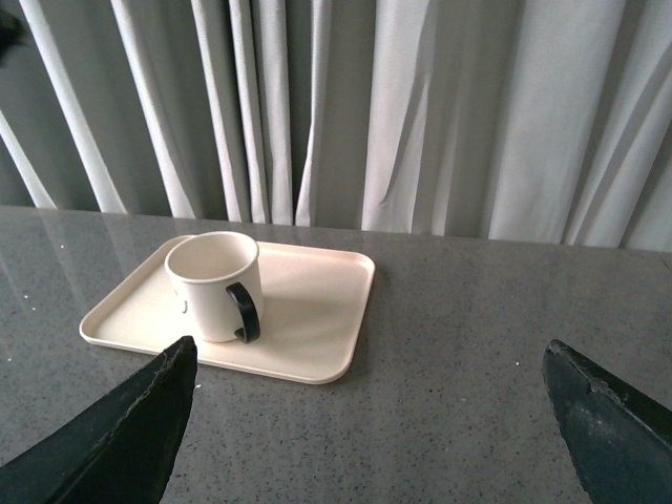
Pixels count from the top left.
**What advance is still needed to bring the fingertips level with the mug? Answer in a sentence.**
The fingertips would draw level with the mug after a forward move of 31.7 centimetres.

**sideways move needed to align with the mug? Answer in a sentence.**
Seen from the wrist camera, the mug is offset from the fingertips by 14.4 centimetres to the left.

